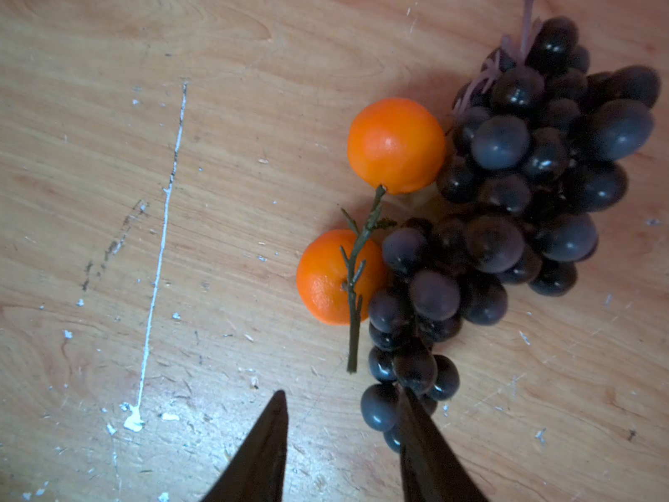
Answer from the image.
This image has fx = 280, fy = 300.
### The spot at pixel column 626, row 338 — depth, in cm? Format: JSON
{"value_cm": 14.4}

### which one is more distant the spot at pixel column 310, row 375 or the grapes at column 517, row 195
Format: JSON
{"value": "spot at pixel column 310, row 375"}

### camera to the spot at pixel column 255, row 242 distance pls
I need it in cm. Format: JSON
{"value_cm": 15.5}

### Which has the larger distance to the camera, the spot at pixel column 465, row 139 or the spot at pixel column 48, row 413? Format: JSON
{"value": "spot at pixel column 48, row 413"}

### How far does the camera sit from the spot at pixel column 594, row 87, in cm? Format: JSON
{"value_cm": 10.6}

### How far from the camera would you say the spot at pixel column 386, row 276 is, in cm? Format: JSON
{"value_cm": 12.5}

### For the log: distance between the grapes at column 517, row 195 and the spot at pixel column 386, row 276, in cm? Format: JSON
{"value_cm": 5.8}

